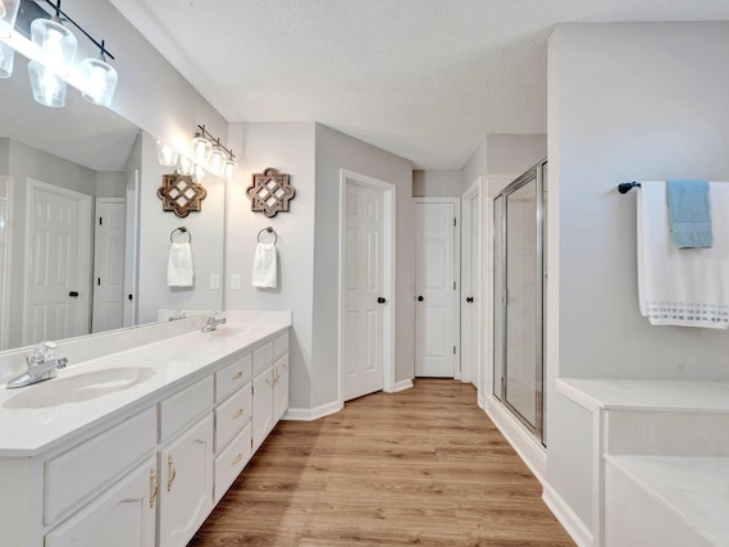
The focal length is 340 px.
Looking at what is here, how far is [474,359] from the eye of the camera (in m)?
3.48

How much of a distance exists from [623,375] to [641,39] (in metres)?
1.60

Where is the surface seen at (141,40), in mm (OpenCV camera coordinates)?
(-1185, -1242, 1820)

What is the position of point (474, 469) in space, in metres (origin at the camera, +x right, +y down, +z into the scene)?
(0.65, 1.16, 1.99)

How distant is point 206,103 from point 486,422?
3192 millimetres

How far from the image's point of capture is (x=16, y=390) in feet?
3.62

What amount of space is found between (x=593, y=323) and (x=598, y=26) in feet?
4.67

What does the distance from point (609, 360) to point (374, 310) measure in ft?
6.59

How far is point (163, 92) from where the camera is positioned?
6.60 ft

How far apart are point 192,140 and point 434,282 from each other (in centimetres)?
266

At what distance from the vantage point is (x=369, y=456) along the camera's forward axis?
212 centimetres

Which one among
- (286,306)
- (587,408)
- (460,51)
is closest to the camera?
(587,408)

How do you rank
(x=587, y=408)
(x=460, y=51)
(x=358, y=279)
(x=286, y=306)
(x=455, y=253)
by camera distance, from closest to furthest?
(x=587, y=408) → (x=460, y=51) → (x=286, y=306) → (x=358, y=279) → (x=455, y=253)

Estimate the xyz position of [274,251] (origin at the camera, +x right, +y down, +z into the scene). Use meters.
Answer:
(-0.69, -0.17, 2.61)

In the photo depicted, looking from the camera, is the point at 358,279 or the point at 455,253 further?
the point at 455,253

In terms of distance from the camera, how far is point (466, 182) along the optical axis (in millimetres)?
3580

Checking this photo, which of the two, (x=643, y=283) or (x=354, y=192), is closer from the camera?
(x=643, y=283)

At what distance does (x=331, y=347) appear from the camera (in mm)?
2804

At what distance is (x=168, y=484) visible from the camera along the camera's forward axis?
1.18 m

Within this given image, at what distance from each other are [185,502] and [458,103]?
269cm

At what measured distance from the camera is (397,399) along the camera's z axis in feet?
10.3

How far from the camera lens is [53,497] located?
78 centimetres
